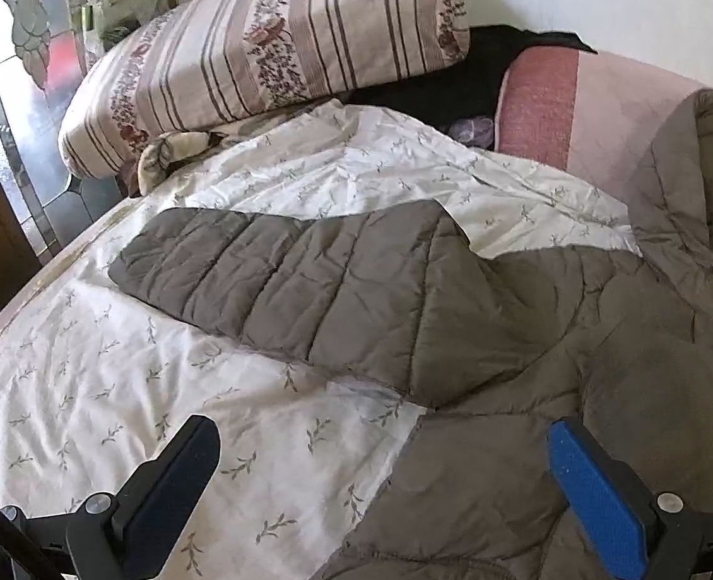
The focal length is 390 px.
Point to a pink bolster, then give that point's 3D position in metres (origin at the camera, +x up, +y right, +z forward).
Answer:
[609, 118], at (0.225, 0.318, 0.384)

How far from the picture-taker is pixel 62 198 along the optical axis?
73.0 cm

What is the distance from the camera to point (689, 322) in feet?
0.819

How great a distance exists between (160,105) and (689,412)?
73.2 cm

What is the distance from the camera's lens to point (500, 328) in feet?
0.804

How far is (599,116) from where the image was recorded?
0.390m

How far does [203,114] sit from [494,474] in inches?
23.93

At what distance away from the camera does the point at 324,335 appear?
262 millimetres

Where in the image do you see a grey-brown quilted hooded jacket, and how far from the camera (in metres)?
(470, 326), 0.241 metres

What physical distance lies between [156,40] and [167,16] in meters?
0.109

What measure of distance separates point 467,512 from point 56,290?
0.497 m

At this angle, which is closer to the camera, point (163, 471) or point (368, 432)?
point (163, 471)

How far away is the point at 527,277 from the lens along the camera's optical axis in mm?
316

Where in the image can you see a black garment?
(451, 80)

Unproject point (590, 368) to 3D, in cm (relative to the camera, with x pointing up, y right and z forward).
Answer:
(-5.4, 16.3, 23.2)

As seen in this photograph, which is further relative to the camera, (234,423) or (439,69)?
(439,69)

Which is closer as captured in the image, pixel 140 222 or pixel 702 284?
pixel 702 284

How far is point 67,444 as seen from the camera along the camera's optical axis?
0.234m

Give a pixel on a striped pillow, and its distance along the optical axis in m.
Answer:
(262, 42), 0.461 m

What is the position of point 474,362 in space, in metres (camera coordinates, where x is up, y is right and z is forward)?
(-0.045, 0.073, 0.231)

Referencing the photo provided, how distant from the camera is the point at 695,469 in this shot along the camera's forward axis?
5.25 inches
